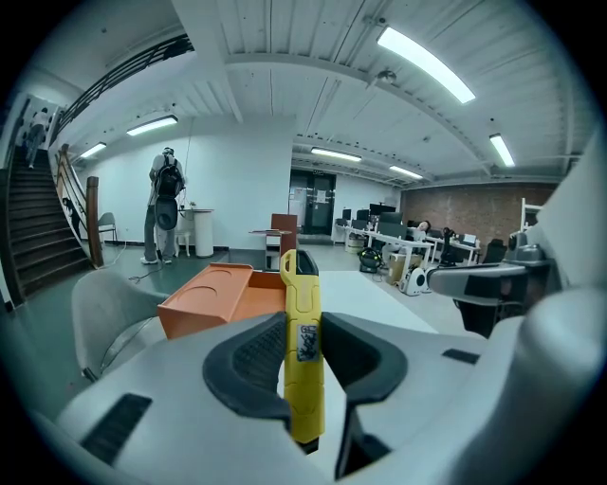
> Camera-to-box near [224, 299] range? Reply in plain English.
26 centimeters, roughly.
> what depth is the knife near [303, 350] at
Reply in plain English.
Depth: 9 centimeters.
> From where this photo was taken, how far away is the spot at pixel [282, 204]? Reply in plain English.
It's about 262 centimeters away.
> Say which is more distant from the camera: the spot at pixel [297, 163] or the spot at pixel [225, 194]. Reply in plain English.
Looks like the spot at pixel [297, 163].
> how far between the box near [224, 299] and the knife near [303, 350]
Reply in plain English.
I'd say 23 centimeters.
